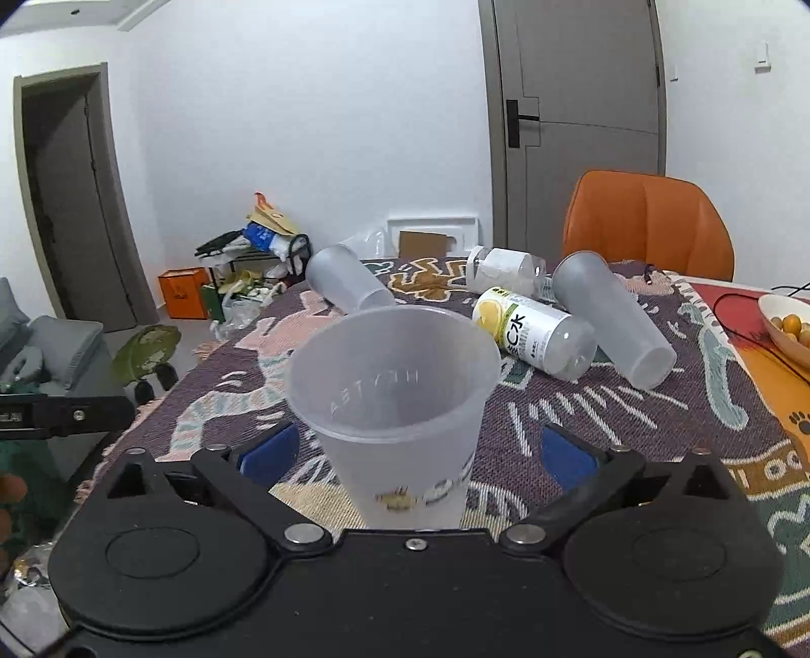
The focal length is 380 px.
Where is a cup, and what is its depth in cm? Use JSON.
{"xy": [392, 387], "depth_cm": 19.0}
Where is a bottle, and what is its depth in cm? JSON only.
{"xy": [544, 336], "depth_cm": 33.7}
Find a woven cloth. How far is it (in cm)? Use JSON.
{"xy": [710, 405], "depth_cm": 28.9}
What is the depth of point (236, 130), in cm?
176.6
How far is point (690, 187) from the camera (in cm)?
73.3
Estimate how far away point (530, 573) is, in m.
0.05
